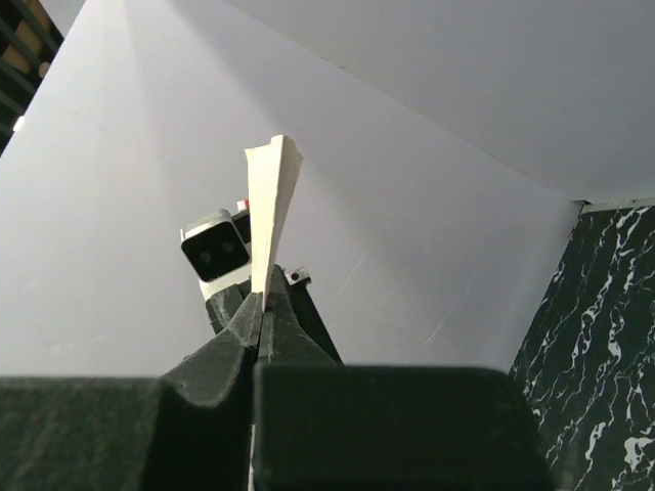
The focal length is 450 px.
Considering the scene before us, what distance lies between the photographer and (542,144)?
30.00 inches

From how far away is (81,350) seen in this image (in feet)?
2.308

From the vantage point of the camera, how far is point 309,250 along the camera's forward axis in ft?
2.579

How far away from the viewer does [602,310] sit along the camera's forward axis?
0.702 m

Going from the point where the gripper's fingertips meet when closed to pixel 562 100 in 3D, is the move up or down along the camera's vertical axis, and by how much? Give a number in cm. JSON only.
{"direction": "up", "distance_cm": 21.9}

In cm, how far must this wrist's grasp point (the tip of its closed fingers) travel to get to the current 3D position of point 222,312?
15.9

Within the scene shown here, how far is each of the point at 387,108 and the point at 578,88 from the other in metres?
0.311

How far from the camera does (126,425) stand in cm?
3.0

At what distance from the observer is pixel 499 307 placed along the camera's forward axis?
867mm

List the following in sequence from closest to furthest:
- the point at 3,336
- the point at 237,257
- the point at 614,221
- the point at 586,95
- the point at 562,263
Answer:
the point at 237,257 → the point at 586,95 → the point at 3,336 → the point at 614,221 → the point at 562,263

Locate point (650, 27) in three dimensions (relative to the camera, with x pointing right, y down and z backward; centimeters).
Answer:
(32.6, -22.1, -47.9)

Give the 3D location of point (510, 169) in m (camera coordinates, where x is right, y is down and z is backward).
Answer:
(0.345, -0.145, -0.876)

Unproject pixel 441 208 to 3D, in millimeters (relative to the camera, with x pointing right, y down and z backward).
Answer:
(208, -69, -842)

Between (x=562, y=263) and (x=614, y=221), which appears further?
(x=562, y=263)

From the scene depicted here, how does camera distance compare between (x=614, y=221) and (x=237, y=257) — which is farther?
(x=614, y=221)

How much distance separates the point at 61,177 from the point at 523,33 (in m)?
0.707

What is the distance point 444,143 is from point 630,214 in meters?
0.316

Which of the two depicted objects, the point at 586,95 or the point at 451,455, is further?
the point at 586,95

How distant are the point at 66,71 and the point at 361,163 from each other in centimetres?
52.6

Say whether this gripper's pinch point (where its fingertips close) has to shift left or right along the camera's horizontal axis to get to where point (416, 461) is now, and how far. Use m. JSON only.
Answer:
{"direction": "right", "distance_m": 0.027}

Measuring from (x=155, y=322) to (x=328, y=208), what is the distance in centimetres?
35.9

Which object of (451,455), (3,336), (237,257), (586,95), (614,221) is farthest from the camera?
(614,221)

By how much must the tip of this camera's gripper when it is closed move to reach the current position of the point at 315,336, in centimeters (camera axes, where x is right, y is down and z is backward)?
(1.2, 4.4, -16.2)

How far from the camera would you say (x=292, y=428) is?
31mm

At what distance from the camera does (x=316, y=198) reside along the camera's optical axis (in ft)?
2.593

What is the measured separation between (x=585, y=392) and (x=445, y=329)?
0.242m

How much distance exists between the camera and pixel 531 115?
70.2 centimetres
